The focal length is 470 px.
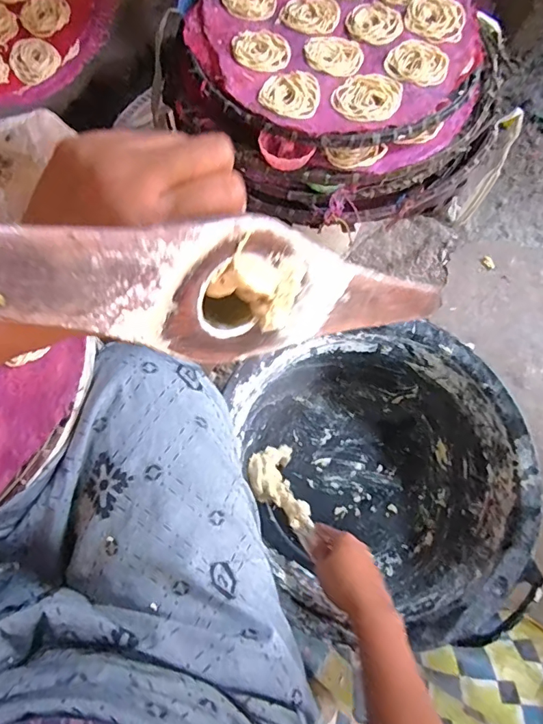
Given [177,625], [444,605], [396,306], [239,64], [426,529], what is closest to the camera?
[396,306]

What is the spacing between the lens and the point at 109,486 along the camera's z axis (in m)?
0.452

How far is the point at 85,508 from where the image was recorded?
0.463 m

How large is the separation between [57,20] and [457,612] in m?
0.953

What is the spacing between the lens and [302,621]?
556 millimetres

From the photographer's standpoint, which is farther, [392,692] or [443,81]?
[443,81]

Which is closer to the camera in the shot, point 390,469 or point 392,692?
point 392,692

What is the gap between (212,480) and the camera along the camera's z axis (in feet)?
1.566

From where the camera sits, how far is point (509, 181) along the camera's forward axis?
3.231ft

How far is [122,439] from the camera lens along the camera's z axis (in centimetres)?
46.1

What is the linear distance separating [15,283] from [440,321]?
33.07 inches

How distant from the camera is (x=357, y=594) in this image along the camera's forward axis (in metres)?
0.508

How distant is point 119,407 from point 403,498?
496 millimetres

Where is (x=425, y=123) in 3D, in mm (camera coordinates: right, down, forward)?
(171, -265, 504)

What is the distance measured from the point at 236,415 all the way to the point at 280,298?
0.481 meters

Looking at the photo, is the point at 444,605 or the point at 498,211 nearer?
the point at 444,605

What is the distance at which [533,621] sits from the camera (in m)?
0.693

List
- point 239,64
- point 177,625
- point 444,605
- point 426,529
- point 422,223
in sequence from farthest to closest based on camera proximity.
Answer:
1. point 422,223
2. point 426,529
3. point 444,605
4. point 239,64
5. point 177,625

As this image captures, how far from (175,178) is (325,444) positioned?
661mm

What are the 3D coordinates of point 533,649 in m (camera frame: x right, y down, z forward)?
(0.354, 0.387, 0.667)

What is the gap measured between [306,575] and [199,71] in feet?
2.157

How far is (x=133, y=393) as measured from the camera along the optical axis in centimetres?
47.3

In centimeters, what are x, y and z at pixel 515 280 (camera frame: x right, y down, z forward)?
(47.3, -15.9, 90.2)
